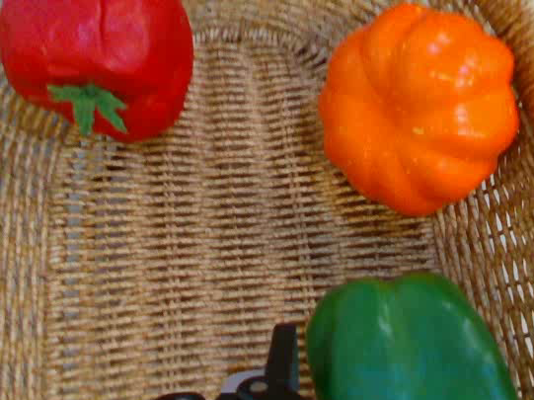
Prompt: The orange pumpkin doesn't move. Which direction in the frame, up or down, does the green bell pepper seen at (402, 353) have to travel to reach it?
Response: up

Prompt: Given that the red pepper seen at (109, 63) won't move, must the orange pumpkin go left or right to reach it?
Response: left

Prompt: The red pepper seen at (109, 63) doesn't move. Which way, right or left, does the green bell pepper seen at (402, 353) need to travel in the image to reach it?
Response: left

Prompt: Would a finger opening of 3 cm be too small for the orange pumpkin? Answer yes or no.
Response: yes

